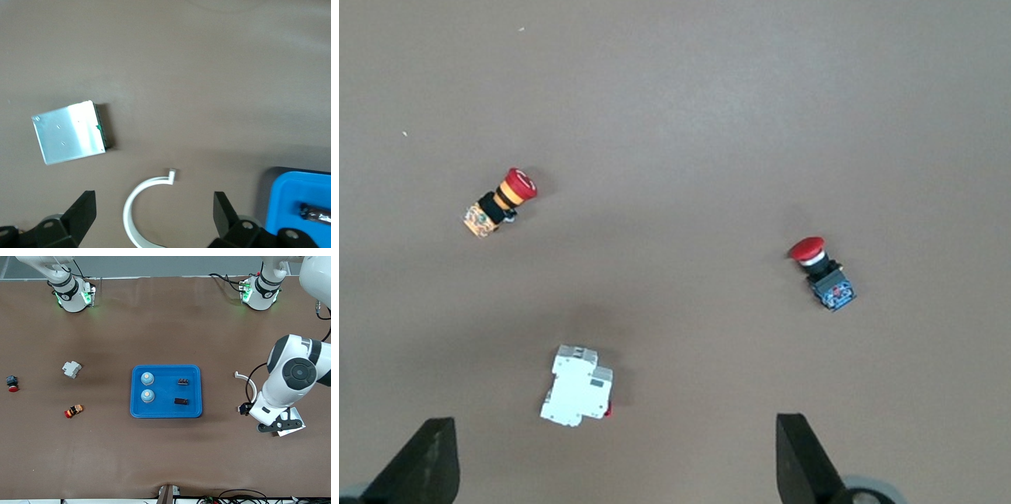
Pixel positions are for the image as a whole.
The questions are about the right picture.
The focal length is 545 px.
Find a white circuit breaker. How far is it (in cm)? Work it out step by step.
Pixel: (576, 387)
Edge pixels: (570, 425), (590, 350)
Span in the image = √((590 − 570)² + (425 − 350)²) = 78 px
Real span ≈ 8.3 cm
Depth = focal length × real span ÷ span in the image = 545 × 8.3 ÷ 78 = 58.0 cm
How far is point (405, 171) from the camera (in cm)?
58.3
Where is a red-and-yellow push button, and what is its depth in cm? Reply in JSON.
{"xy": [497, 202], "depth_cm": 56.3}
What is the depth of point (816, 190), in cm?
59.6
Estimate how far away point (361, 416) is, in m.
0.62
